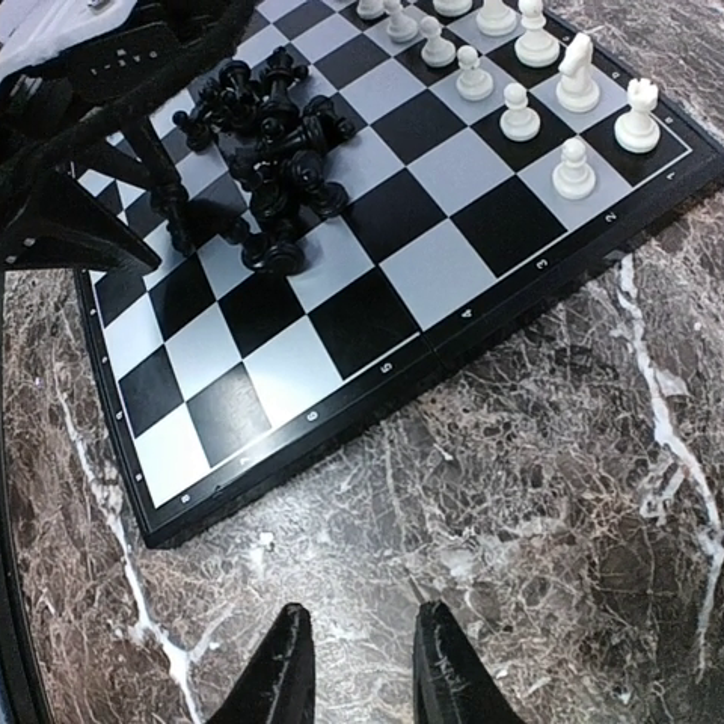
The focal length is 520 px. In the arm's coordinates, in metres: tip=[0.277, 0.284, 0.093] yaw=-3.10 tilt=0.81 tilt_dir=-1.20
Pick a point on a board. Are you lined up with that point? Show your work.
Board: at (236, 373)
Going straight down, the gripper lands at: (440, 580)
Offset right in the picture ≈ -0.075 m
Offset up in the picture ≈ 0.078 m
Picture right, in the arm's axes = (cos(yaw), sin(yaw)) = (cos(-3.10), sin(-3.10)) = (-0.999, -0.042)
Picture up, in the arm's axes = (-sin(yaw), cos(yaw)) = (0.042, -0.999)
Move = offset right × picture right + offset up × picture up = -0.075 × (-0.999, -0.042) + 0.078 × (0.042, -0.999) = (0.078, -0.075) m
Target = tip + move = (0.277, 0.284) + (0.078, -0.075) = (0.355, 0.209) m
Length of the move = √(0.078² + (-0.075)²) = 0.108 m
Lined up (within 0.02 m)? 0.108 ≥ 0.02, so no
